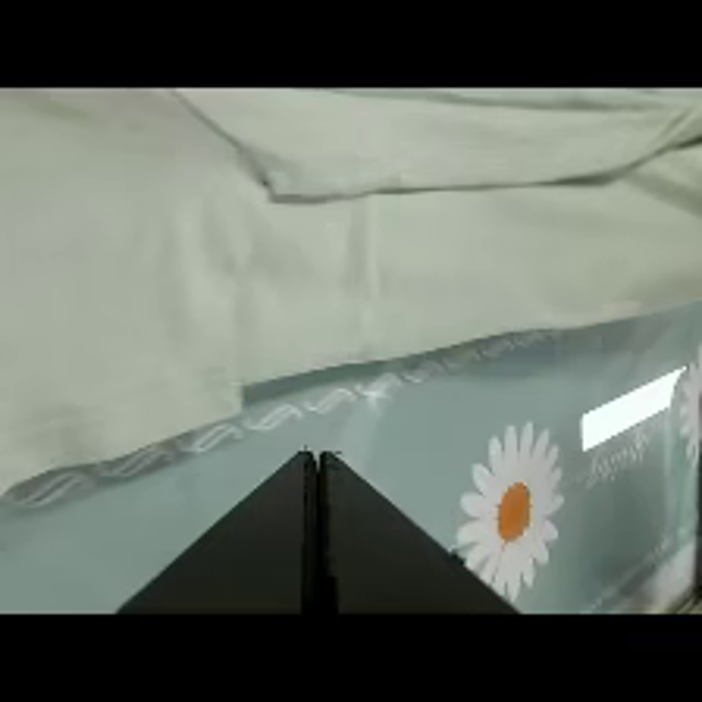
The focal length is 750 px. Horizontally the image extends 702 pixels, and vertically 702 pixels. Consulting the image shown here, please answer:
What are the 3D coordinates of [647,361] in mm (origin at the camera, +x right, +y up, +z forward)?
(254, 1, 597)

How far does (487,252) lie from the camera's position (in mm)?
441

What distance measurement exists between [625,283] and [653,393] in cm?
10.9

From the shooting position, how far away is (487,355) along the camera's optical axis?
1.478 ft

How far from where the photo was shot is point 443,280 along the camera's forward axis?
1.363ft

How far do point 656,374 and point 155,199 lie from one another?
468 millimetres

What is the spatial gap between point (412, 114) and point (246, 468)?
199mm

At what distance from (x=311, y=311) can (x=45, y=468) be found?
0.138 metres

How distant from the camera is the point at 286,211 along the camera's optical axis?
1.102 ft

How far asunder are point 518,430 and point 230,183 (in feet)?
0.857

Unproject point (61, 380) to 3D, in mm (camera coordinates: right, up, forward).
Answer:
(-97, -6, 274)

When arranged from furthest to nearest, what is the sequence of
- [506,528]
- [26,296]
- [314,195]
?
1. [506,528]
2. [314,195]
3. [26,296]

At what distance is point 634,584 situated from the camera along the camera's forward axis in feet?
2.035

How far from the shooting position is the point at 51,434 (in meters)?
0.274

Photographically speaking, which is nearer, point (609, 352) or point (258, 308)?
point (258, 308)

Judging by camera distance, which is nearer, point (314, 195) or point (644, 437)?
point (314, 195)

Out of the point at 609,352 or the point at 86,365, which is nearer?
the point at 86,365

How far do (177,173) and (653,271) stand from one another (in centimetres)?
42.1

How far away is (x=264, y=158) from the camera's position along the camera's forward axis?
32.5 centimetres

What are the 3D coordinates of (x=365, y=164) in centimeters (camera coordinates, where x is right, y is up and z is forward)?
(1.8, 9.7, 36.6)

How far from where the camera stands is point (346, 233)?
1.187 ft

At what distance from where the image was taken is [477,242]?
0.433 meters

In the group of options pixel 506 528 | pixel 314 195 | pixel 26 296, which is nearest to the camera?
pixel 26 296
